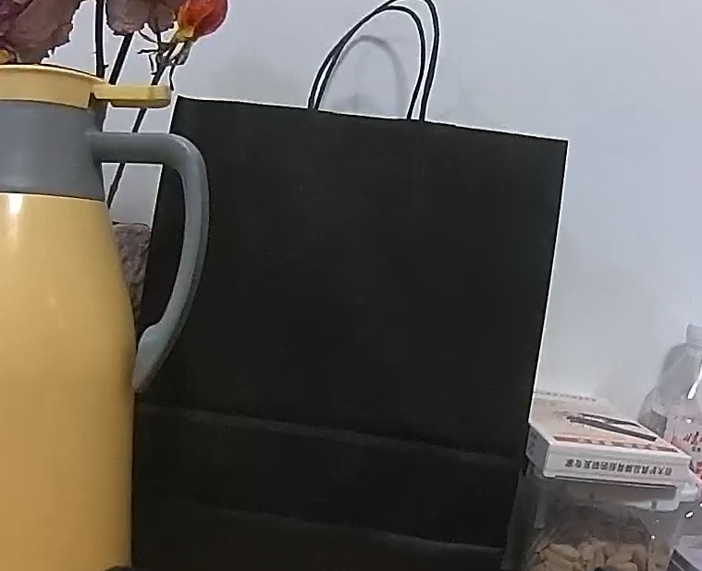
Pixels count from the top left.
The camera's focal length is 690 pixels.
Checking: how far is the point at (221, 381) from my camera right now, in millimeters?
The depth is 430 mm.

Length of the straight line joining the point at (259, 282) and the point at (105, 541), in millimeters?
roughly 184 mm

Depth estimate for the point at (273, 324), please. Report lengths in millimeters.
Close to 430 mm.

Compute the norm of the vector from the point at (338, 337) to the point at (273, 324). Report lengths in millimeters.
About 41 mm apart.

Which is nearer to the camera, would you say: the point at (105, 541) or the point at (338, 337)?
Going with the point at (105, 541).

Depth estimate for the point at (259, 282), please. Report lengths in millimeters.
It's roughly 431 mm from the lens.

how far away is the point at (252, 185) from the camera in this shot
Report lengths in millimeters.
The camera is 432 mm from the point at (252, 185).

